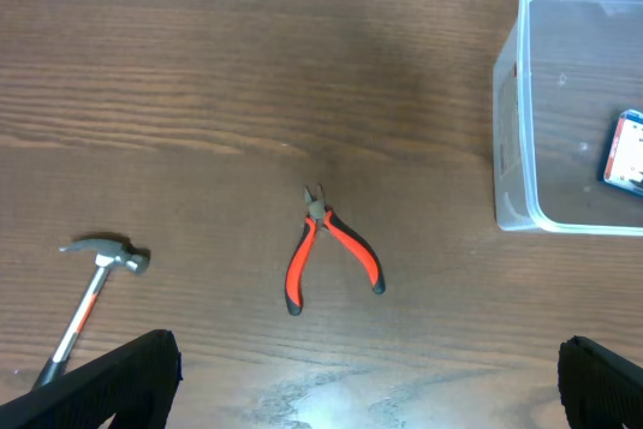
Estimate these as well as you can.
### Relative to the TCP, is the hammer off to the right? True or false?
false

### how much up/down does the arm need to go, in the end effector's frame, to face the container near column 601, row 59 straight on
(in millimeters) Roughly is fine.
up: 44 mm

### Where is the container left-right relative to the gripper fingers, and how far, in millimeters? Roughly is fine.
right: 225 mm

### Still short of the hammer after the jaws advance 90 mm straight ahead? True or false?
true

